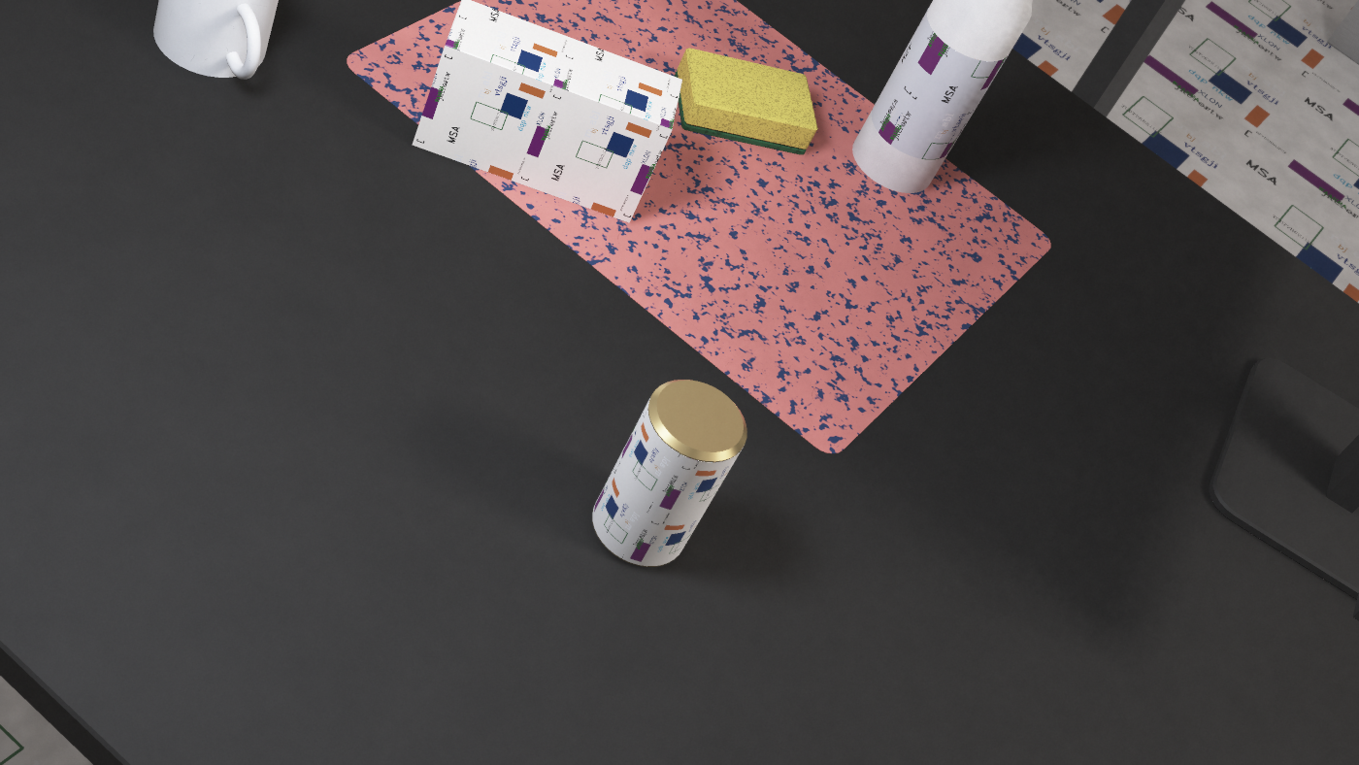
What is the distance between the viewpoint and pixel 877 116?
1.556 metres

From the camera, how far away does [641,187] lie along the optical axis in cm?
140.1

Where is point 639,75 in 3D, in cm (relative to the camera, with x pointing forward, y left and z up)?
(138.7, 3.1, 23.3)

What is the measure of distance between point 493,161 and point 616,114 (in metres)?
0.110

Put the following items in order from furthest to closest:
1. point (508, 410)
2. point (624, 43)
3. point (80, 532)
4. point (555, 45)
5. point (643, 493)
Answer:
point (624, 43)
point (555, 45)
point (508, 410)
point (643, 493)
point (80, 532)

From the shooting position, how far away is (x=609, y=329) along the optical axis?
1343mm

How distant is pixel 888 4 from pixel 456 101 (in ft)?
1.886

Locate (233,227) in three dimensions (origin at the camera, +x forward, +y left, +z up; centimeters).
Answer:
(127.8, 31.2, 10.8)

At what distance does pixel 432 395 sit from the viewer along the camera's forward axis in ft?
4.071

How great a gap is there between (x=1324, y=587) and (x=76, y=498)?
936 millimetres

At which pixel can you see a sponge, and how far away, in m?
[745, 102], 1.531 m

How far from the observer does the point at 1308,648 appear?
138.1 cm

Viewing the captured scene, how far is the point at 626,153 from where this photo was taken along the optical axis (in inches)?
54.32

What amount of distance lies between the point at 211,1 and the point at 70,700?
0.551 metres

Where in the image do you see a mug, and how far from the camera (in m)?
[215, 35], 1.344 m

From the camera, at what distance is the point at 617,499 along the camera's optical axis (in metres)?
1.176

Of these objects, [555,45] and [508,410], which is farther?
[555,45]

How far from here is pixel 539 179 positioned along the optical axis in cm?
140.7

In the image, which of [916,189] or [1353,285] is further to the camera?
[1353,285]
